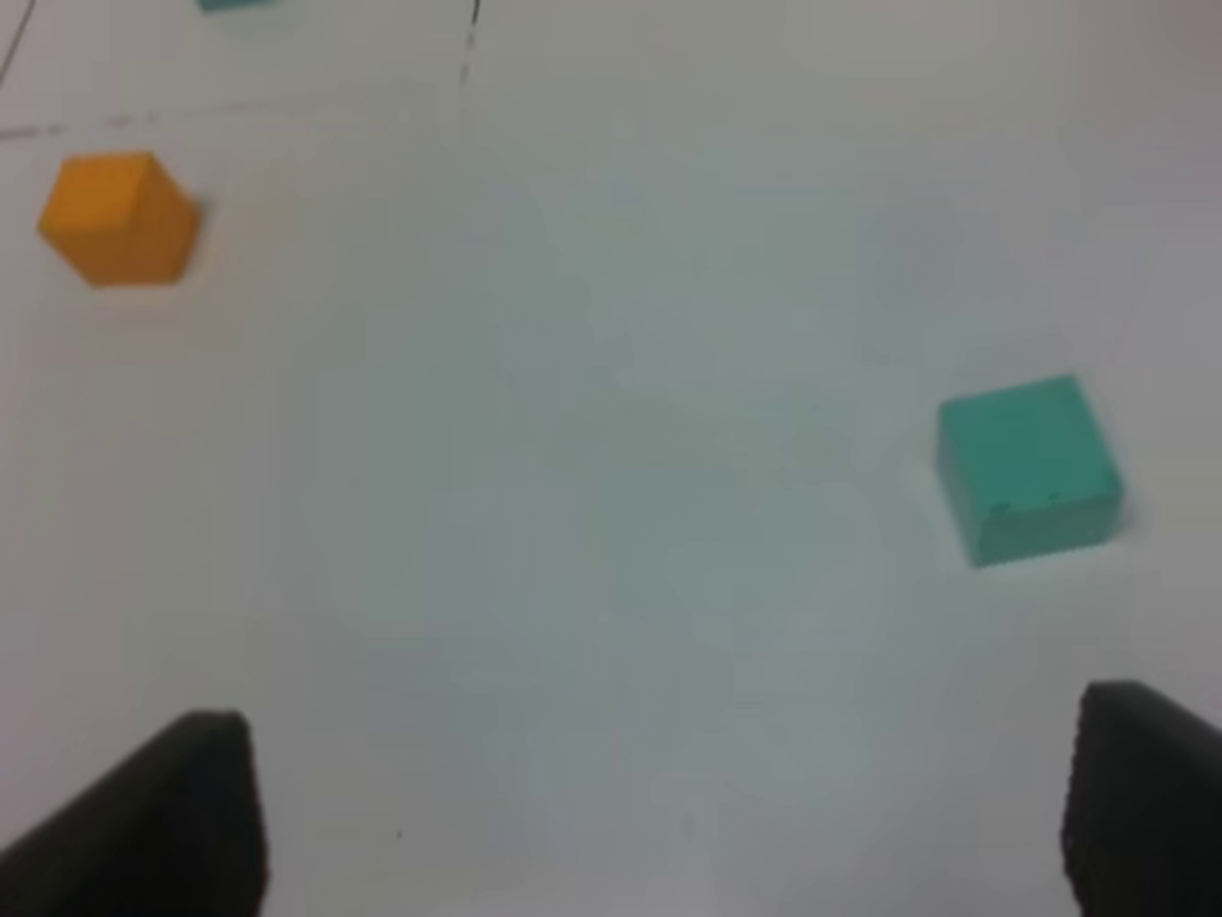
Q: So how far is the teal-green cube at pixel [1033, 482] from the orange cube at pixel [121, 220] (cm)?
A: about 35.1 centimetres
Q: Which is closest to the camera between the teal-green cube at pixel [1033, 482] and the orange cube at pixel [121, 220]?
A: the teal-green cube
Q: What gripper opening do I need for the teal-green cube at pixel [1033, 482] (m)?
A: about 0.047 metres
